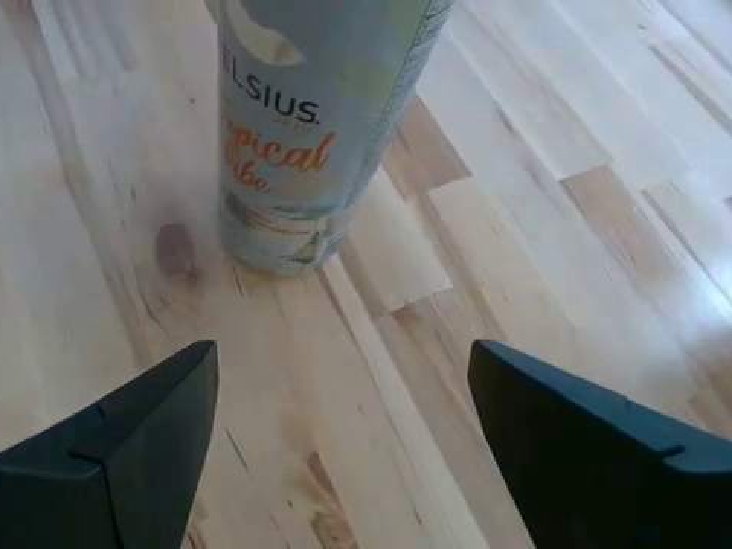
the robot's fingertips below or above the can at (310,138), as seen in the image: below
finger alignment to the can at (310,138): left 0.8 centimeters, then up 4.3 centimeters
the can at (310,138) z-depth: 13.6 centimeters
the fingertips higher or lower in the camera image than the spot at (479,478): higher
